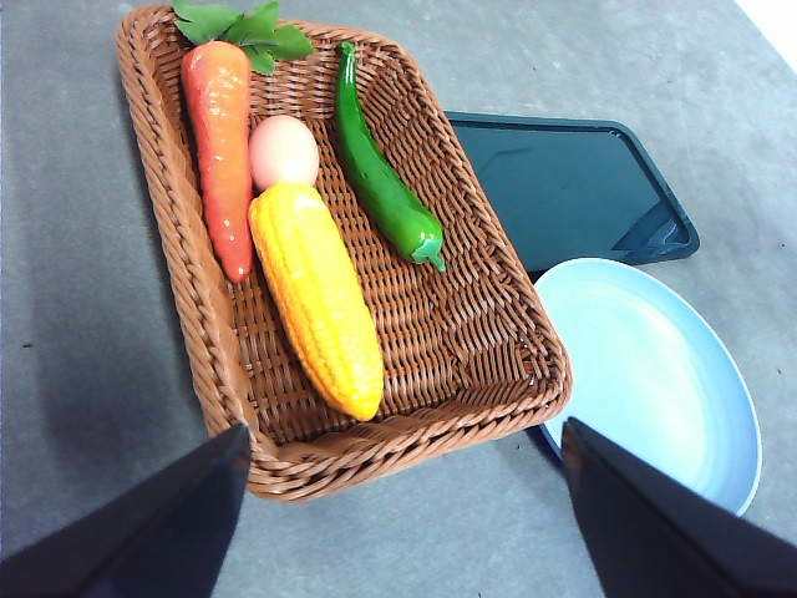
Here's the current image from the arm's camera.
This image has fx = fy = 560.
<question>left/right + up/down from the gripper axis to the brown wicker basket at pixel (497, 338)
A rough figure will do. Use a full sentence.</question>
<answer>To line the gripper up with the brown wicker basket at pixel (497, 338) in its own frame, it should move 0.05 m right and 0.07 m down.</answer>
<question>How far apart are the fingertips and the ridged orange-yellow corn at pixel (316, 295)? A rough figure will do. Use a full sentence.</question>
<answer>The distance separating the ridged orange-yellow corn at pixel (316, 295) from the fingertips is 0.17 m.</answer>
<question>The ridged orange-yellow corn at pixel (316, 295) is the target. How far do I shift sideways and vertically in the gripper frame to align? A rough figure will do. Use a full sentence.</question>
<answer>In the gripper frame, pointing the fingers straight at the ridged orange-yellow corn at pixel (316, 295) calls for a shift of 0.05 m left and 0.03 m down.</answer>
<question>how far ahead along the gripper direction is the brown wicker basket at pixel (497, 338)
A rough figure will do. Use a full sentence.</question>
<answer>Depth-wise, along the approach, the brown wicker basket at pixel (497, 338) lies in front of the fingers by 0.21 m.</answer>
